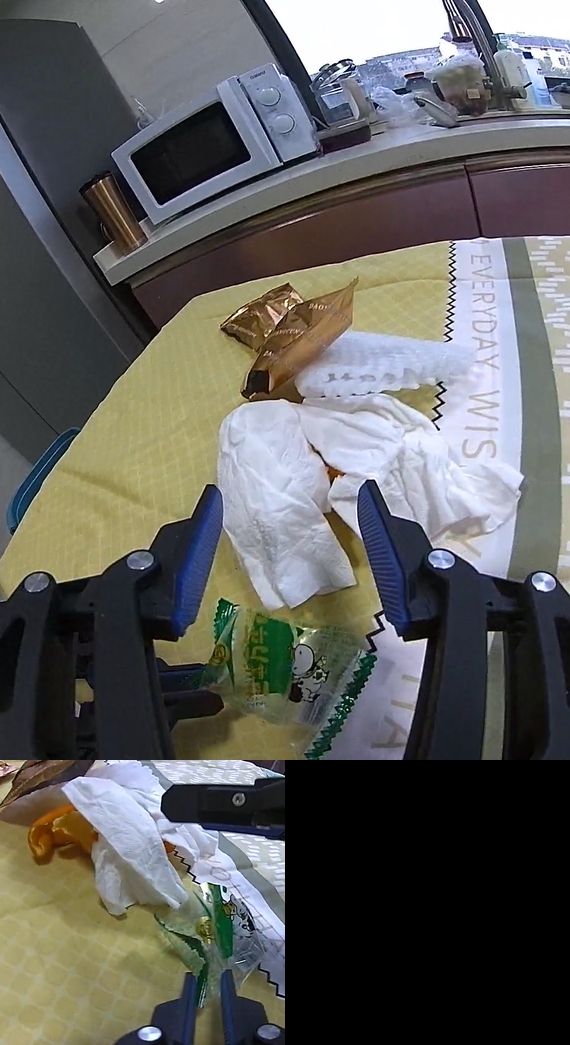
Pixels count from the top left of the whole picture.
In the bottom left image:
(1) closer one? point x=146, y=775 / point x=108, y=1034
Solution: Point x=108, y=1034
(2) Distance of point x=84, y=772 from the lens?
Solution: 166 millimeters
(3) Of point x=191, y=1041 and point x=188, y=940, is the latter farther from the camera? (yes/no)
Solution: Yes
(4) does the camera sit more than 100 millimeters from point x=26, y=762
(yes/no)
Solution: Yes
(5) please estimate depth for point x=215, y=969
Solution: 131 millimeters
